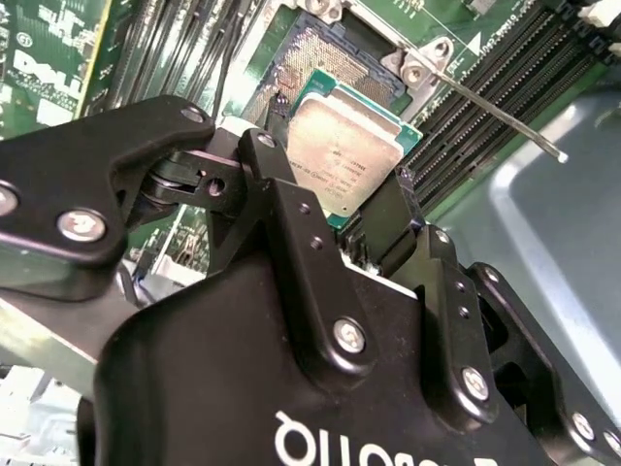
The spot at (335, 151) sits 0.146 m from the camera.
The spot at (42, 183) sits 0.064 m from the camera.
The spot at (509, 157) sits 0.183 m from the camera.
The spot at (330, 169) sits 0.151 m from the camera.
The spot at (544, 452) sits 0.083 m from the camera.
The spot at (609, 196) sits 0.141 m from the camera.
The real-world distance between the spot at (544, 452) and the spot at (42, 183) is approximately 0.113 m.
